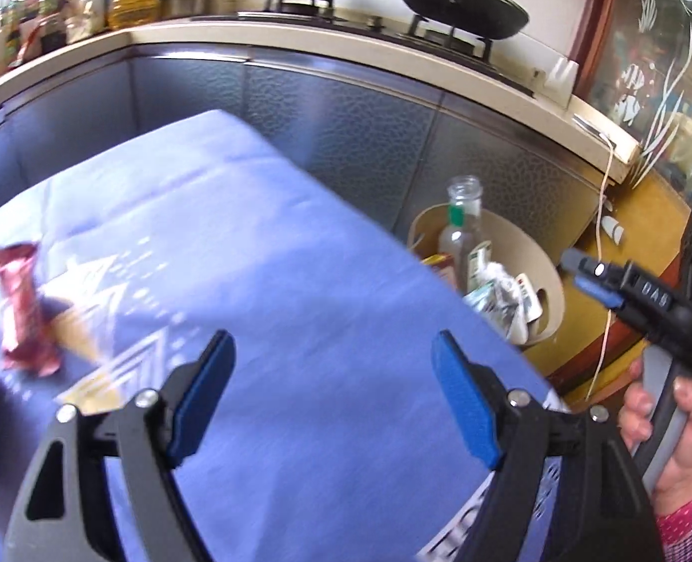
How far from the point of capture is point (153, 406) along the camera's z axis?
66 mm

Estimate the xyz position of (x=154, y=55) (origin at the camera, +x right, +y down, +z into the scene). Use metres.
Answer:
(-0.454, -0.533, 0.482)

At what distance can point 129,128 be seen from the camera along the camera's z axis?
0.623m

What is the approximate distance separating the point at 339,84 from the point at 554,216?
0.472 meters

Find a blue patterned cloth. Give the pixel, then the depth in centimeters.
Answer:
(278, 244), 21.2 centimeters

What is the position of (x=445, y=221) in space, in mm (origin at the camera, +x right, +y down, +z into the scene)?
(130, -76, 381)

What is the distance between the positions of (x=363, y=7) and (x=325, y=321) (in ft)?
3.391

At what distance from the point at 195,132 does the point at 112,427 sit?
1.072ft

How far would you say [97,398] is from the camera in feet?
0.419

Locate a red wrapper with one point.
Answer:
(24,307)

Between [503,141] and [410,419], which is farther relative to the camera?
[503,141]

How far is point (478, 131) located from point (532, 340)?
1.193 ft

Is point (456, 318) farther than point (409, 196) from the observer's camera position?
No

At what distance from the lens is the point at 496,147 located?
45.3cm

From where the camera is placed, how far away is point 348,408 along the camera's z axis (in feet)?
0.539

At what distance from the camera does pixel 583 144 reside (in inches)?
14.48

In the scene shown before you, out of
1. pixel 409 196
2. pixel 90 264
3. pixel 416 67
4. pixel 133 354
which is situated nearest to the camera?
pixel 133 354

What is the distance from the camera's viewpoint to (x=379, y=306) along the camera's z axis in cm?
20.1

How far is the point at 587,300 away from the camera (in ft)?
1.486
